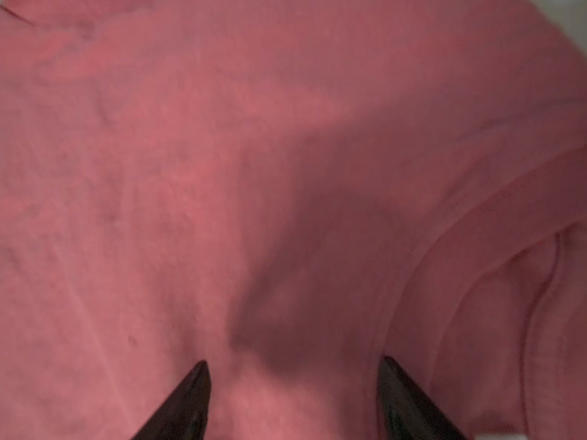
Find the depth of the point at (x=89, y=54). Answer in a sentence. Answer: Along the camera's viewing axis, the point at (x=89, y=54) is 14.0 cm out.
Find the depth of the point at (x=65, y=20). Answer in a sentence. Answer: Along the camera's viewing axis, the point at (x=65, y=20) is 14.7 cm out.
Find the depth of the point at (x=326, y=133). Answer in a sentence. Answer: Along the camera's viewing axis, the point at (x=326, y=133) is 10.8 cm out.
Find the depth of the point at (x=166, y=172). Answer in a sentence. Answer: Along the camera's viewing axis, the point at (x=166, y=172) is 12.1 cm out.
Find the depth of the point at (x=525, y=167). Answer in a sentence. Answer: Along the camera's viewing axis, the point at (x=525, y=167) is 9.2 cm out.
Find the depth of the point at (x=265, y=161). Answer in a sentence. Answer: Along the camera's viewing axis, the point at (x=265, y=161) is 11.2 cm out.
